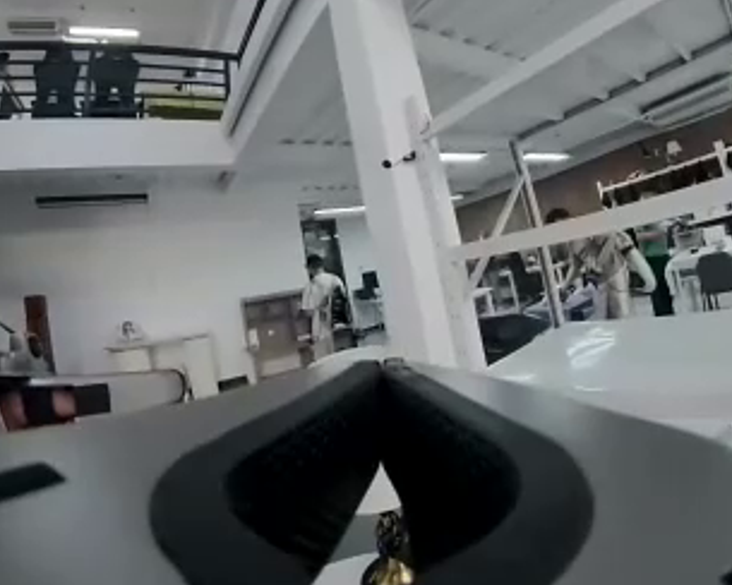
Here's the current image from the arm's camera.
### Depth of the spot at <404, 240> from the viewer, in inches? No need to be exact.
It's 46 in away.

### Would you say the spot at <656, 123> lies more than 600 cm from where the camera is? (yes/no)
no

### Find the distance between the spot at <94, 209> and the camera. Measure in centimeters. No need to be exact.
The depth is 363 cm.

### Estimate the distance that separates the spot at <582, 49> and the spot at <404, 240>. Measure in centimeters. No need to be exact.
It's about 76 cm.

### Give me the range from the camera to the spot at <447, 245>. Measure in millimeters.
1201 mm from the camera.

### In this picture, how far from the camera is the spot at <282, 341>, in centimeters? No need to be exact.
478 cm.

